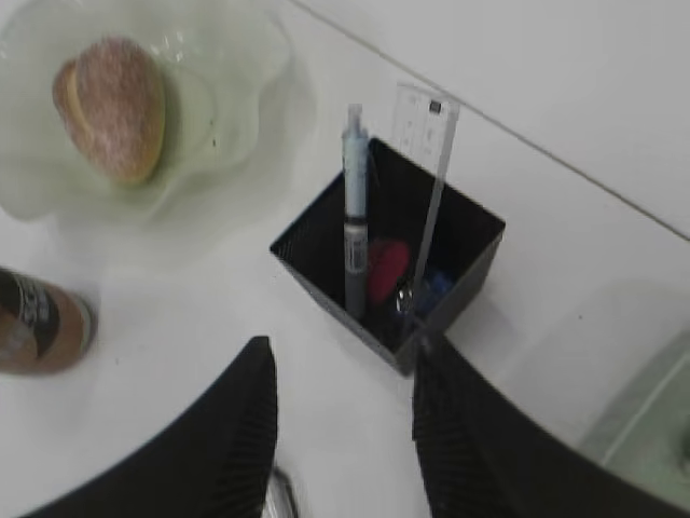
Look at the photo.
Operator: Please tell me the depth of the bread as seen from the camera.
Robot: 32.8 centimetres
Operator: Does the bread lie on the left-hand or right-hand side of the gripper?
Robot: Left
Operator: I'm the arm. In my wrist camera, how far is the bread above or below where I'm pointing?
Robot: Up by 1.7 centimetres
